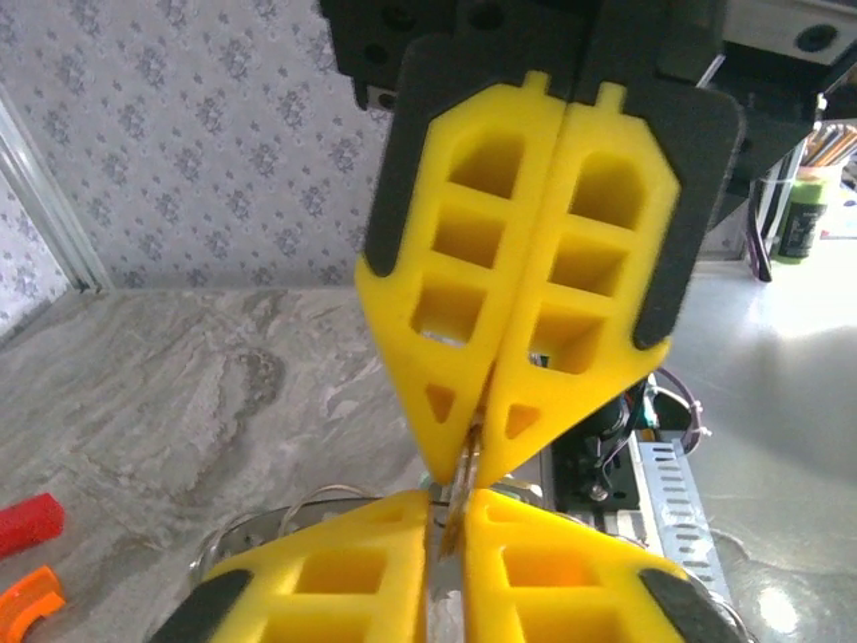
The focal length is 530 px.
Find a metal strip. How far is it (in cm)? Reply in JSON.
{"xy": [36, 190], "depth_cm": 77.7}
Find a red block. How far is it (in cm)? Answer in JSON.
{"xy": [34, 521], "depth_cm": 45.1}
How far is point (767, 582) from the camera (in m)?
0.380
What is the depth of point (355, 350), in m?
0.635
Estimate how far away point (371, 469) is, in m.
0.493
